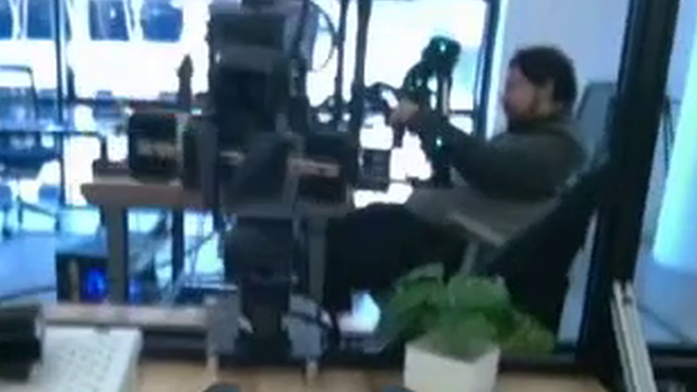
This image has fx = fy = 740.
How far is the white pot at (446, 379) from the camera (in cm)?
69.9
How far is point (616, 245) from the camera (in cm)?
76.0
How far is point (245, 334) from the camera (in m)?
0.822
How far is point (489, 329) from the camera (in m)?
0.651
